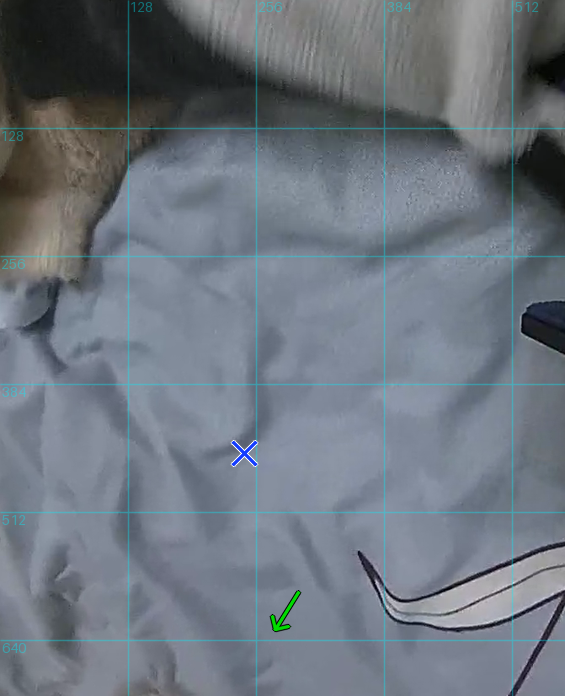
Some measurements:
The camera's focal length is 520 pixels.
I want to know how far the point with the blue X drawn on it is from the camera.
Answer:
7.0 in
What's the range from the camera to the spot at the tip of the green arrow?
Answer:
7.6 in
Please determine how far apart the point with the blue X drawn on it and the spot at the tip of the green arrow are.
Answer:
3.2 in
